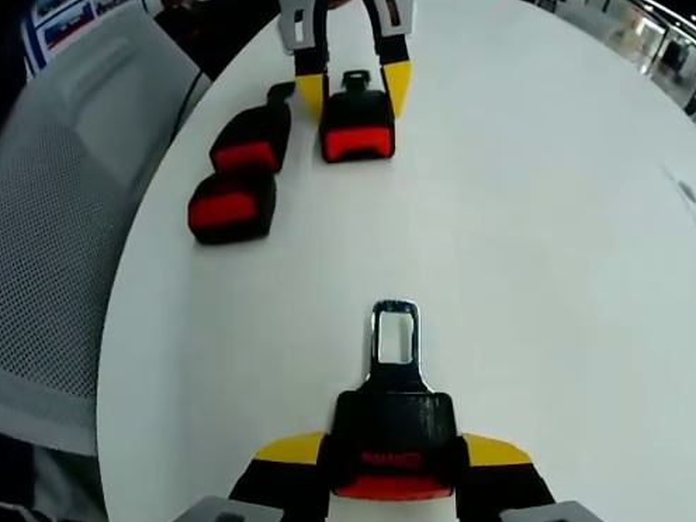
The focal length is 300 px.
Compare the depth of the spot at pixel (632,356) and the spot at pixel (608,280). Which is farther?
Comparing the spot at pixel (632,356) with the spot at pixel (608,280), the object at greater depth is the spot at pixel (608,280).

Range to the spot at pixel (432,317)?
From the viewpoint of this photo, the spot at pixel (432,317) is 148 mm away.

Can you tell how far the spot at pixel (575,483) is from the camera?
The distance between the camera and the spot at pixel (575,483) comes out to 89 mm.

